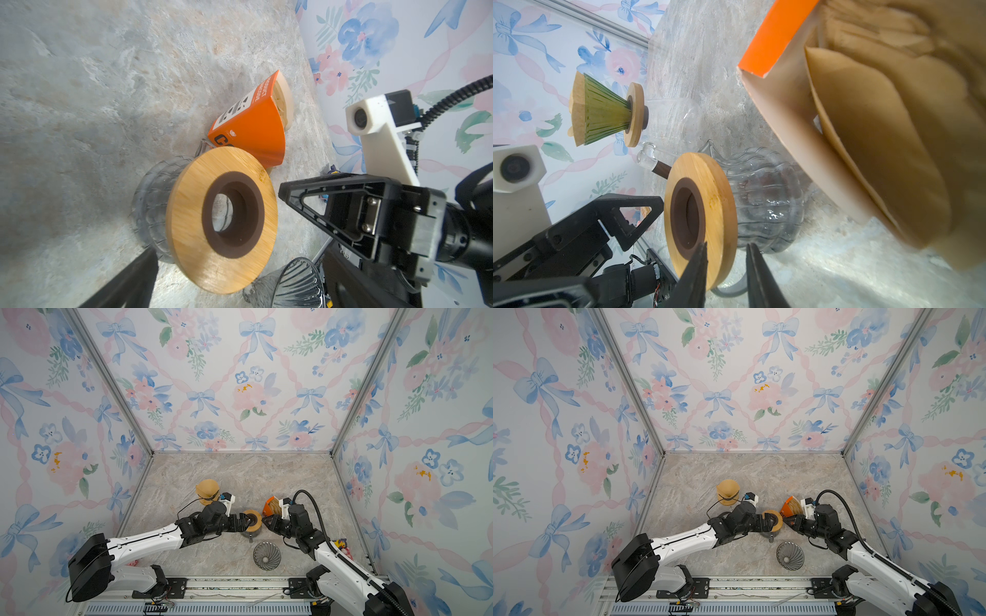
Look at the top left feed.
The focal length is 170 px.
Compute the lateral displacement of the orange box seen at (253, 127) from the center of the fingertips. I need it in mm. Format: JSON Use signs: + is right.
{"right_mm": 16}
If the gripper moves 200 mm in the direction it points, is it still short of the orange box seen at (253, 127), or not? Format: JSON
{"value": false}
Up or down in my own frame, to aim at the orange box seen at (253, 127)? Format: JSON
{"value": "up"}
